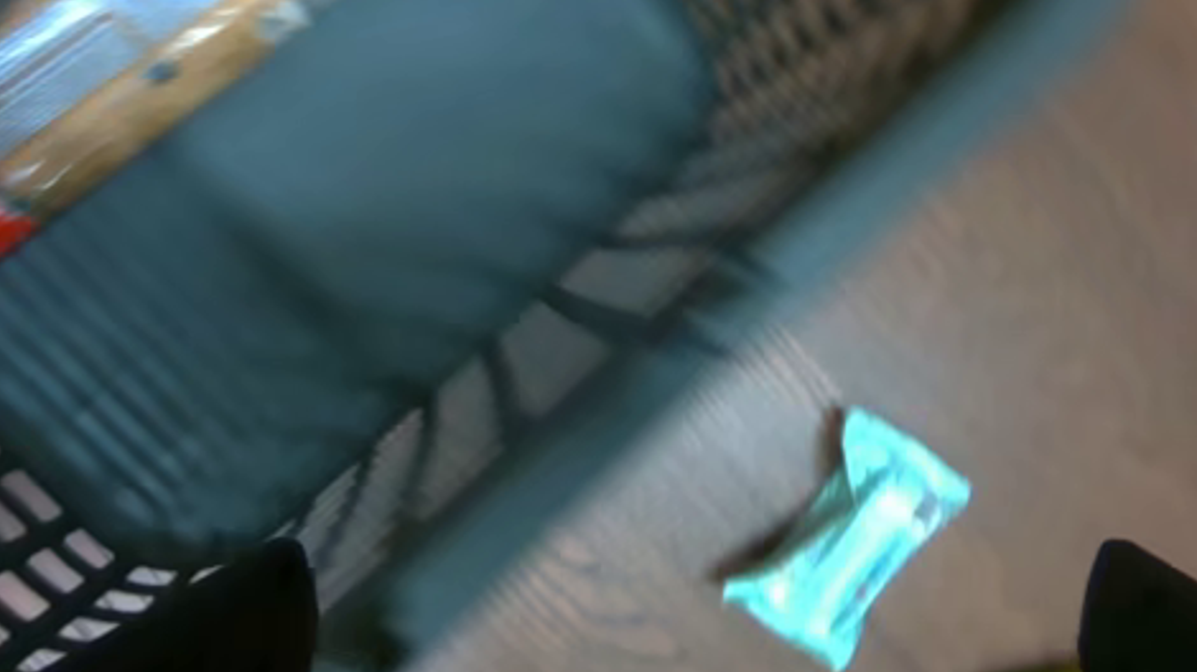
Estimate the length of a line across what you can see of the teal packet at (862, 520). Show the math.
True span ≈ 13.2 cm
Edges: (779, 636), (919, 442)
Span in the image = sqrt((919 - 779)^2 + (636 - 442)^2) = 239 px
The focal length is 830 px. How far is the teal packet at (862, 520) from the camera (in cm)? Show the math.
Distance = focal length * true span / span in the image = 830 * 13.2 / 239 = 45.8 cm
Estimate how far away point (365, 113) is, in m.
0.391
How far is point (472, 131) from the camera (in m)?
0.401
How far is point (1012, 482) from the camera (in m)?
0.492
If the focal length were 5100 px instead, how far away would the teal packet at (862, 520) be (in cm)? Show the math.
Distance = focal length * true span / span in the image = 5100 * 13.2 / 239 = 281.7 cm
